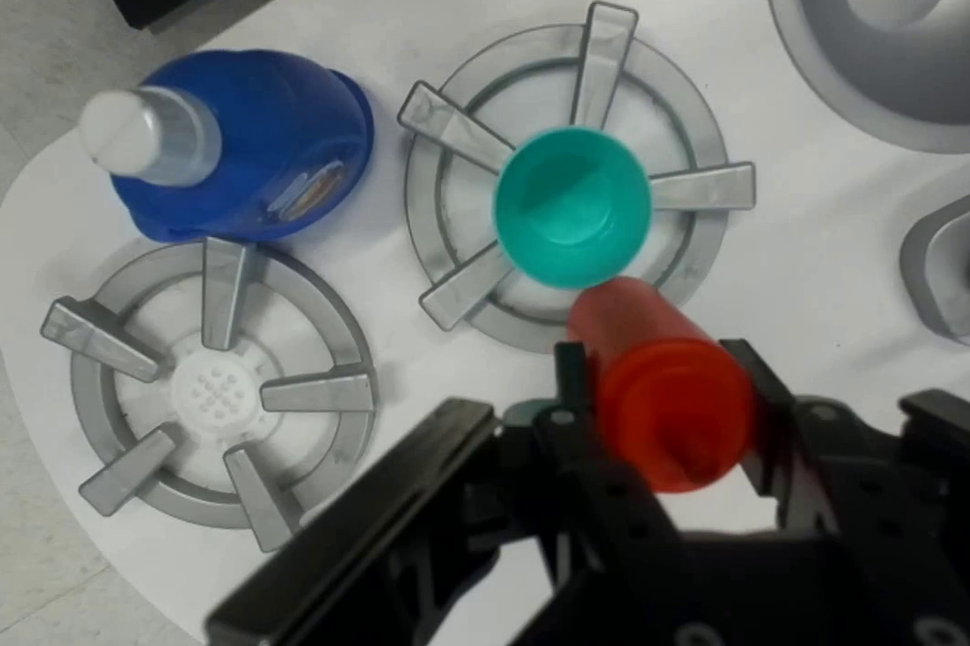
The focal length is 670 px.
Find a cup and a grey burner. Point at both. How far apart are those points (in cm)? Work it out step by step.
Cup: pixel (571, 202), depth: about 20.9 cm
Grey burner: pixel (217, 364), depth: about 28.6 cm
Offset across the image: about 15.8 cm
Depth offset = 28.6 - 20.9 = 7.7 cm
Straight-line distance = sqrt(offset across the image^2 + depth offset^2) = sqrt(15.8^2 + 7.7^2) = 17.6 cm
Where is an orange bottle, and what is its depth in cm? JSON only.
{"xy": [672, 387], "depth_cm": 14.4}
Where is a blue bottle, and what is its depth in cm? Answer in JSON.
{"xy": [230, 145], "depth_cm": 18.0}
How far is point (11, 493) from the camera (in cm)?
81.6
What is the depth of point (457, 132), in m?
0.249
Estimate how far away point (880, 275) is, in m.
0.278
